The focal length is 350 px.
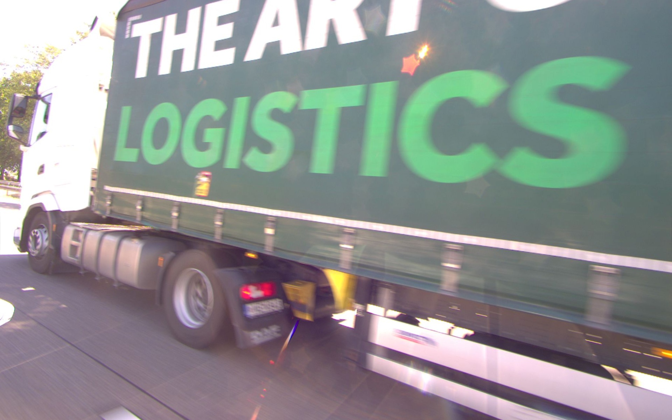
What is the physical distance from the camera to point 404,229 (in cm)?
231

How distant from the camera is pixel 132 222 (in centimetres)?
413

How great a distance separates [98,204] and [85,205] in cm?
39

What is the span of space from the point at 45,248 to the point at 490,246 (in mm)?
6429

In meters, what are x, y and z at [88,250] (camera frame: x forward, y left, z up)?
(4.80, 3.46, -0.42)

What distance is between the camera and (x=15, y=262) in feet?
20.6

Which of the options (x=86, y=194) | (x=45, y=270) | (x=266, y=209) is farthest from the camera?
(x=45, y=270)

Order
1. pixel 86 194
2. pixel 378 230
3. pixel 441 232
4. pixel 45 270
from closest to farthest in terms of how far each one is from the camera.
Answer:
pixel 441 232 → pixel 378 230 → pixel 86 194 → pixel 45 270

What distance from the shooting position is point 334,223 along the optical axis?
8.77 feet

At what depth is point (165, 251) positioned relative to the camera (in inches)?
155

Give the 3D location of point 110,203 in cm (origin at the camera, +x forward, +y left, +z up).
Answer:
(450, 296, 20)

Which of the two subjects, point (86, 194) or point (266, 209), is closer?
point (266, 209)

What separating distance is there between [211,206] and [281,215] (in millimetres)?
885

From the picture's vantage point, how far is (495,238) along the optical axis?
2.04 meters

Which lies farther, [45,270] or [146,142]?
[45,270]

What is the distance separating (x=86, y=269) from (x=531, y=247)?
5.36 metres

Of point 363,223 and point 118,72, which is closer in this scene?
point 363,223

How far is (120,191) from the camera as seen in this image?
173 inches

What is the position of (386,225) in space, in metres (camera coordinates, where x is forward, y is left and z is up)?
(2.39, -0.34, -0.04)

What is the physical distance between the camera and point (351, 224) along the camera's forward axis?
8.47 ft

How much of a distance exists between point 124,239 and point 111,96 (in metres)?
1.89

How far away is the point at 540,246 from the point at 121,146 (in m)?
4.76

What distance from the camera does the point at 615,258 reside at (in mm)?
1733
